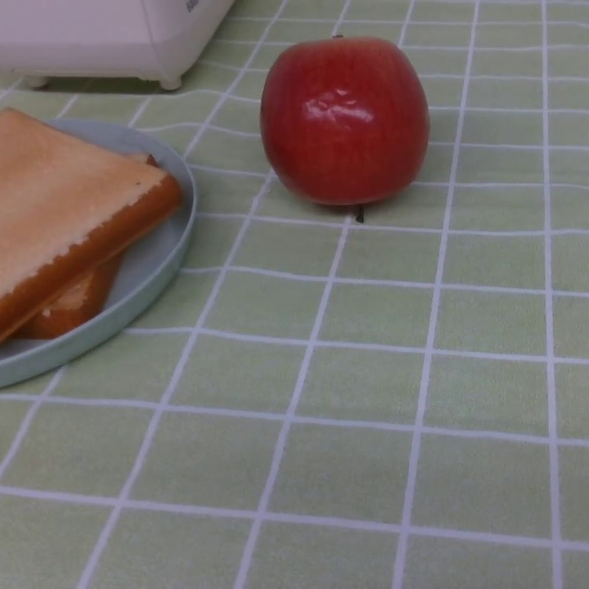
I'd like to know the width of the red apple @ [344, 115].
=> 76 millimetres.
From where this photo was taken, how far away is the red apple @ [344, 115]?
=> 316 millimetres.
